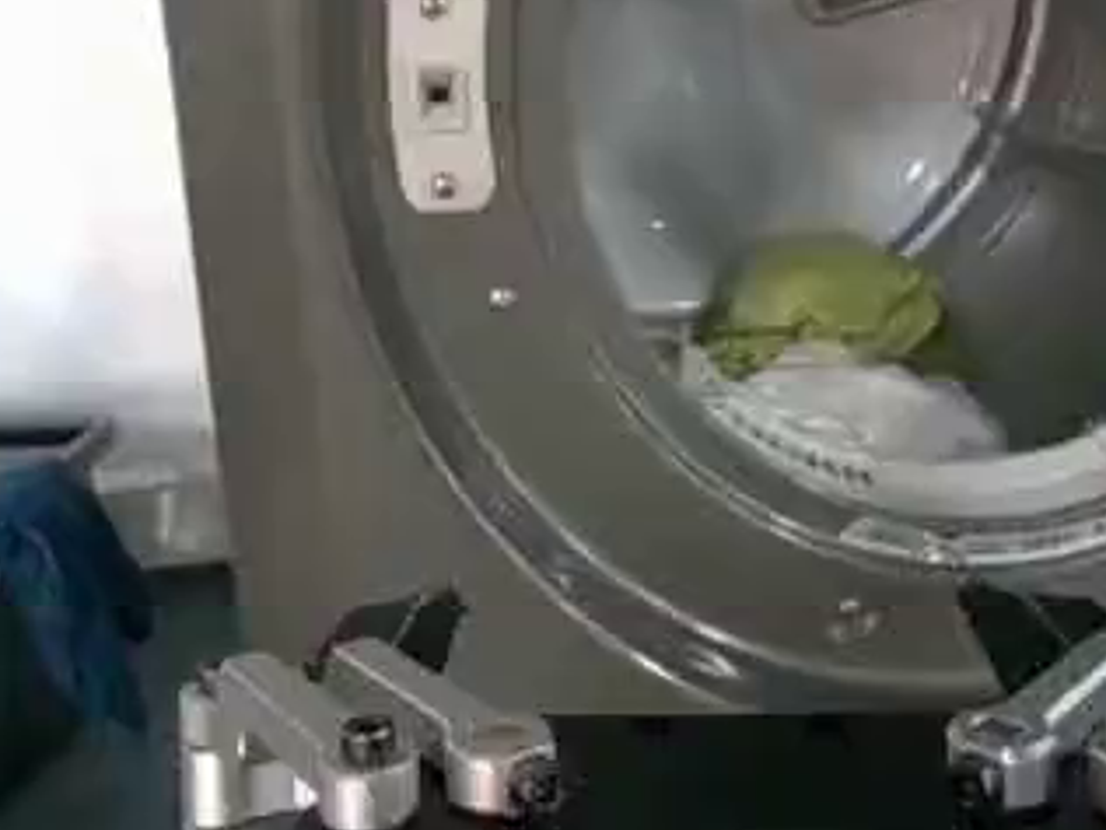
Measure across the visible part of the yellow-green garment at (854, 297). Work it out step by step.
Physical size ≈ 2.4 cm
Edges: (712, 312), (935, 290)
Size in pixels = sqrt((935 - 712)^2 + (312 - 290)^2) = 224 px
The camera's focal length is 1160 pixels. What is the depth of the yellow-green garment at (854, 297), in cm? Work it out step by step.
Distance = focal length * physical size / size in pixels = 1160 * 2.4 / 224 = 12.4 cm
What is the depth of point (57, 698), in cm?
10.0
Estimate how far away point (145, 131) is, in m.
0.111
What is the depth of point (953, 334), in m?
0.123
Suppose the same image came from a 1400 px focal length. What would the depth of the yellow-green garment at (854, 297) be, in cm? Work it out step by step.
Distance = focal length * physical size / size in pixels = 1400 * 2.4 / 224 = 15.0 cm
